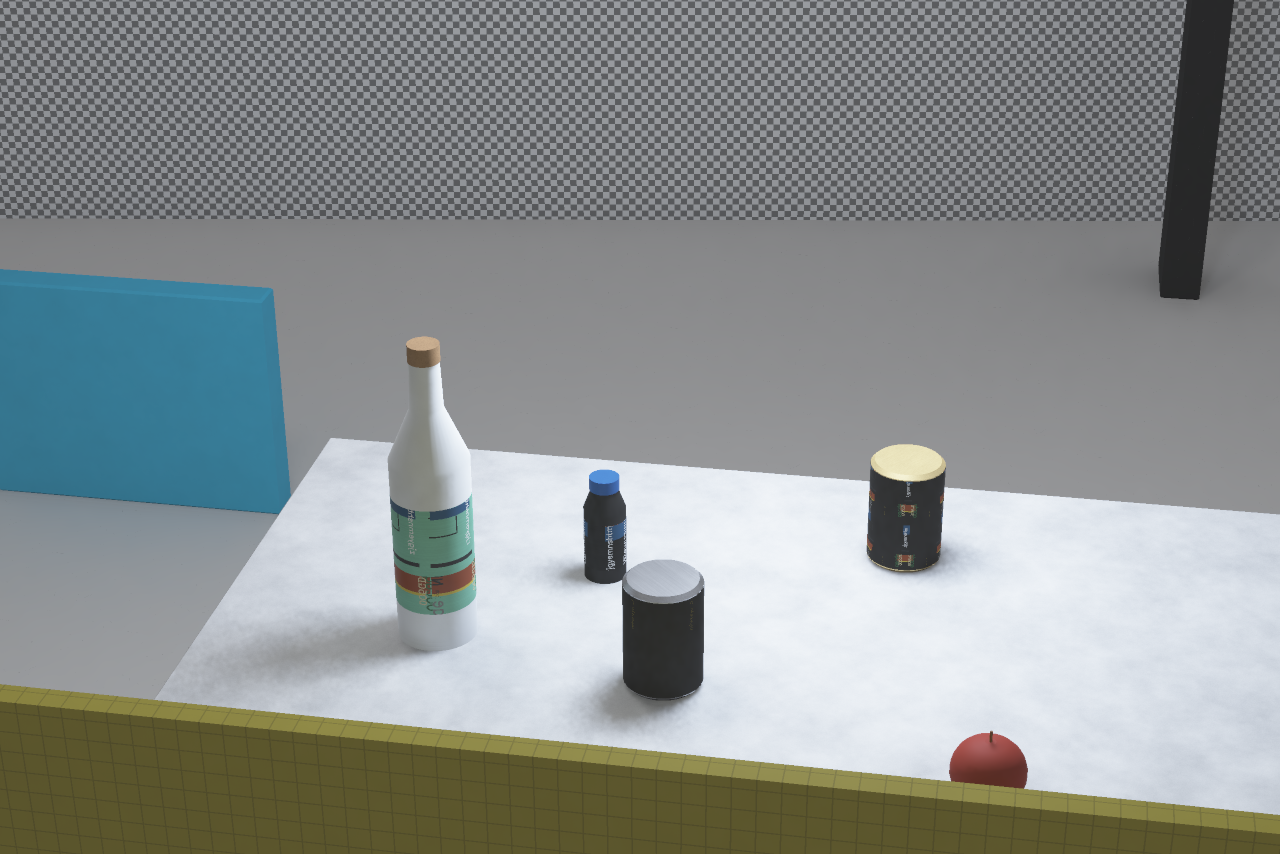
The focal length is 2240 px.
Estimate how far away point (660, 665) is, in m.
2.006
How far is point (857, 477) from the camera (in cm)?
381.1
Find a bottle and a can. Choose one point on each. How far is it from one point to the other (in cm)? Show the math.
Bottle: pixel (432, 514), depth ≈ 203.9 cm
Can: pixel (663, 629), depth ≈ 198.9 cm
Gap across the image ≈ 23.3 cm
Depth gap = 203.9 − 198.9 = 5.0 cm
Distance = √(gap across the image² + depth gap²) = √(23.3² + 5.0²) = 23.8 cm
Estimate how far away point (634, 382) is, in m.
4.150
